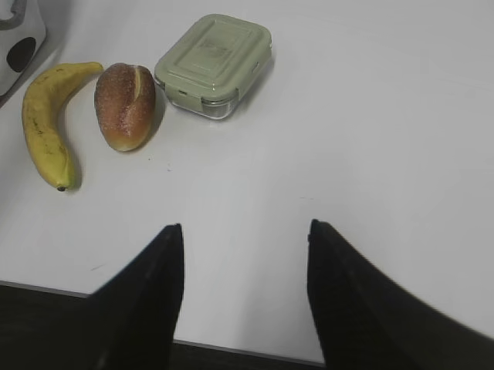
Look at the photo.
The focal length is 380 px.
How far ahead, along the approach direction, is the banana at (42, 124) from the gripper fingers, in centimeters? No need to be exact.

30 centimeters.

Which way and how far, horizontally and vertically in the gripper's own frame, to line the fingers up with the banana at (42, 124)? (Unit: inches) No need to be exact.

8 inches left / 2 inches down.

